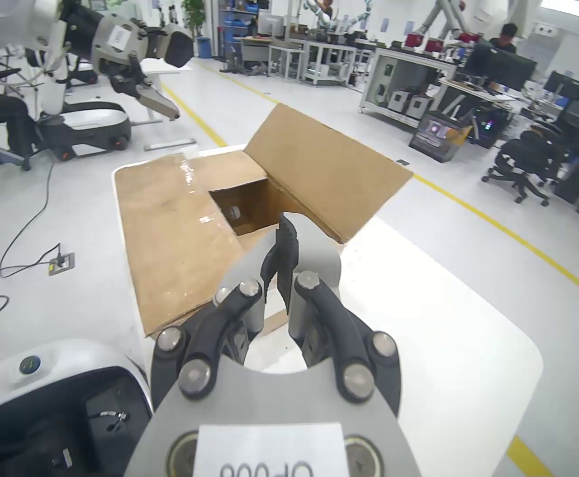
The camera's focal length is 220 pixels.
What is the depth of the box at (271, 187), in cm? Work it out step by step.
Actual span: about 34.5 cm
Opposite edges: (127, 255), (362, 145)
Span in pixels = sqrt((362 - 127)^2 + (255 - 145)^2) = 259 px
Depth = focal length * actual span / span in pixels = 220 * 34.5 / 259 = 29.3 cm
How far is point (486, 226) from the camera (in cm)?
164.0
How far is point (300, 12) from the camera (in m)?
4.379
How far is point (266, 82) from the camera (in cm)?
424.9
